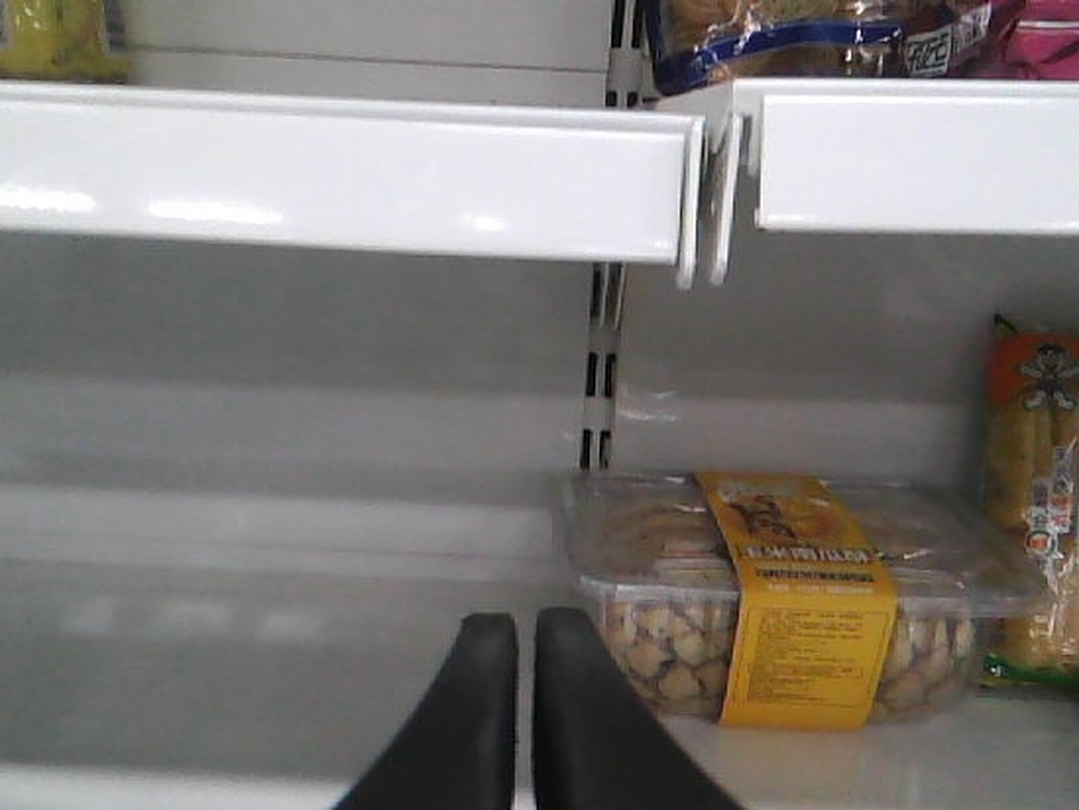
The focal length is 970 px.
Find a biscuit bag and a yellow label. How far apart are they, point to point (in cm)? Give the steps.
Biscuit bag: pixel (1068, 398), depth ≈ 53.8 cm
Yellow label: pixel (820, 590), depth ≈ 45.5 cm
Difference across the image ≈ 18.6 cm
Depth difference = 53.8 - 45.5 = 8.3 cm
Straight-line distance = √(difference across the image² + depth difference²) = √(18.6² + 8.3²) = 20.4 cm
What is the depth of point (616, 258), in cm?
21.5
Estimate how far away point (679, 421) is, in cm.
59.8
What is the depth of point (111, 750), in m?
0.470
